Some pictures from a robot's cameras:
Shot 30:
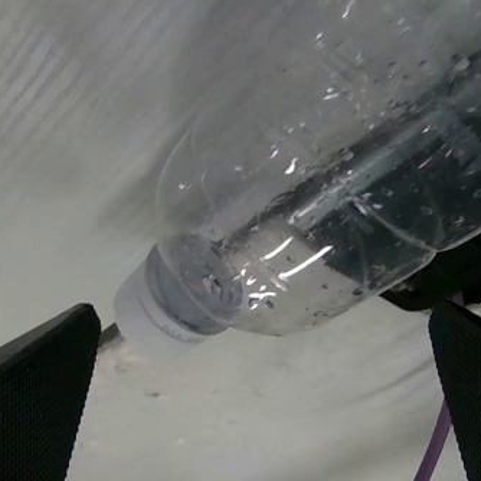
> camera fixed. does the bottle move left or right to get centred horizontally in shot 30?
left
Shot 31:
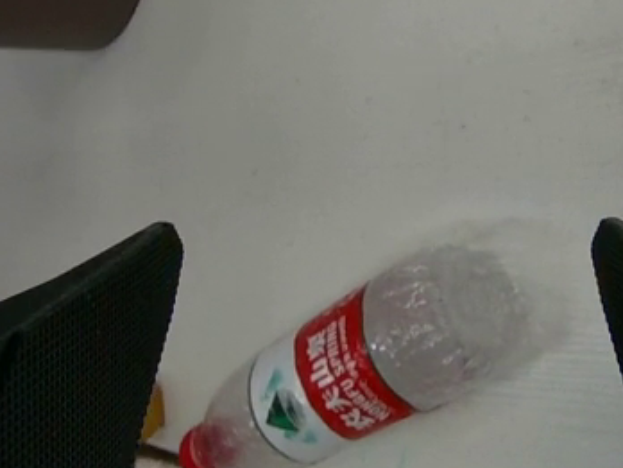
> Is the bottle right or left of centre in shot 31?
right
